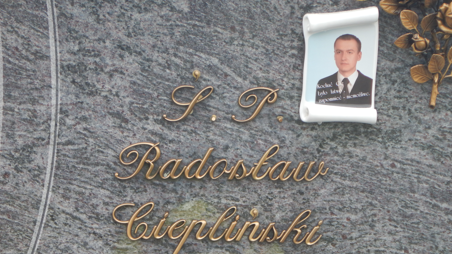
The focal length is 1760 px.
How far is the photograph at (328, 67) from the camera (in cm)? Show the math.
Endpoints: (315, 33), (315, 100)
True size ≈ 9.4 cm
Size in the image = 100 - 33 = 67 px
Depth = focal length * true size / size in the image = 1760 * 9.4 / 67 = 246.9 cm
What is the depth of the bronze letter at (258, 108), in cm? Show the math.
Endpoints: (235, 121), (276, 88)
True size ≈ 7.4 cm
Size in the image = sqrt((276 - 235)^2 + (121 - 88)^2) = 53 px
Depth = focal length * true size / size in the image = 1760 * 7.4 / 53 = 245.7 cm
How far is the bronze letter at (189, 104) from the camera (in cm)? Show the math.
Endpoints: (169, 121), (207, 86)
True size ≈ 7.3 cm
Size in the image = sqrt((207 - 169)^2 + (121 - 86)^2) = 52 px
Depth = focal length * true size / size in the image = 1760 * 7.3 / 52 = 247.1 cm
